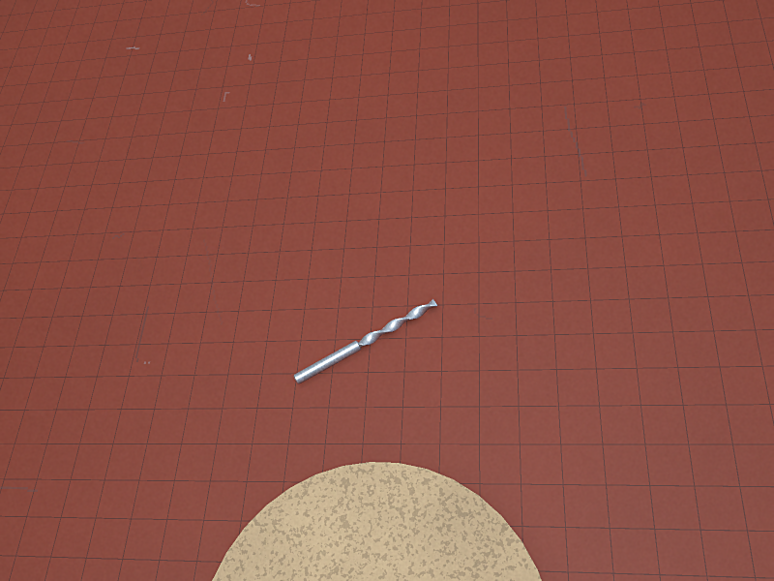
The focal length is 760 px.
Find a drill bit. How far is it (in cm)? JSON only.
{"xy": [357, 346], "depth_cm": 24.8}
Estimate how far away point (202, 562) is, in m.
0.226
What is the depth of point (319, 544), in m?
0.218
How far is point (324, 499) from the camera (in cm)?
22.5
